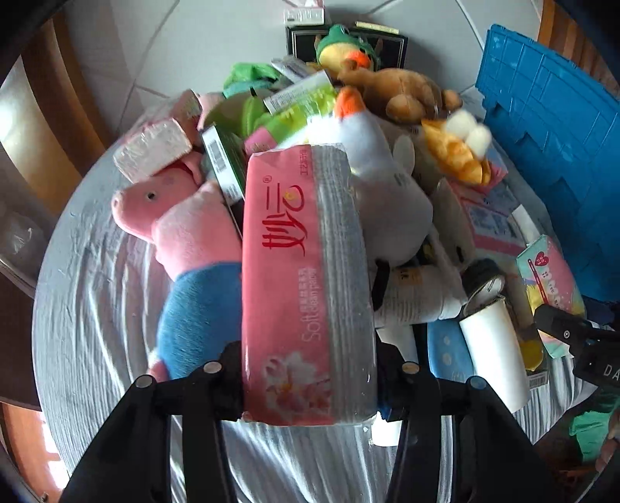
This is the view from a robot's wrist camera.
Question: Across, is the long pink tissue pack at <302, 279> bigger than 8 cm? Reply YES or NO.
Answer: NO

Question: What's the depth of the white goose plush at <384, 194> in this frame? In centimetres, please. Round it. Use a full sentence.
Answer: Measured from the camera, the white goose plush at <384, 194> is 13 cm away.

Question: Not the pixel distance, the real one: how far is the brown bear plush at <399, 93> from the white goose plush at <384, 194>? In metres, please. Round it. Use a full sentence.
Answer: The direct distance between the brown bear plush at <399, 93> and the white goose plush at <384, 194> works out to 0.18 m.

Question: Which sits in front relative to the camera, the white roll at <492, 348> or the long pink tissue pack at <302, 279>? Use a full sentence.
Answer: Out of the white roll at <492, 348> and the long pink tissue pack at <302, 279>, closest to the camera is the long pink tissue pack.

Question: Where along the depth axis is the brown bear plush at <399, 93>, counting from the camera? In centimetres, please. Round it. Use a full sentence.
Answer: The brown bear plush at <399, 93> is at a depth of 21 cm.

